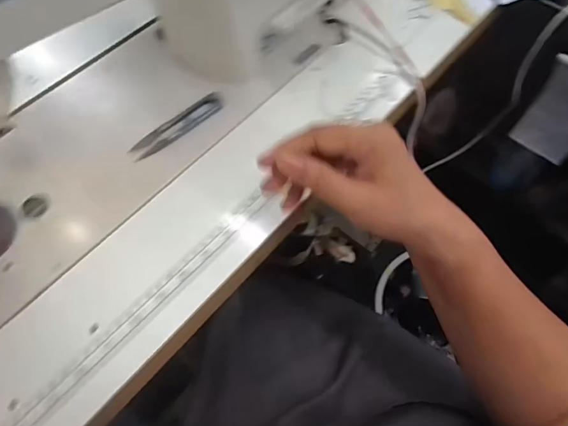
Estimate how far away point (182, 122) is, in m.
0.40
